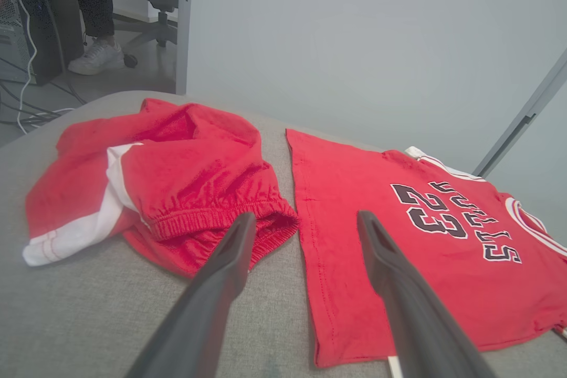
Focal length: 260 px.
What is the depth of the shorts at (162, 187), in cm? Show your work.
Actual span ≈ 18.8 cm
Endpoints: (39, 179), (281, 196)
Apparent span = √((281 − 39)² + (196 − 179)²) = 243 px
Distance = focal length × actual span ÷ apparent span = 260 × 18.8 ÷ 243 = 20.1 cm
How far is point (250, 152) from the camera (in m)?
0.24
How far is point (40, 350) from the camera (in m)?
0.13
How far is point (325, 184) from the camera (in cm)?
31.0
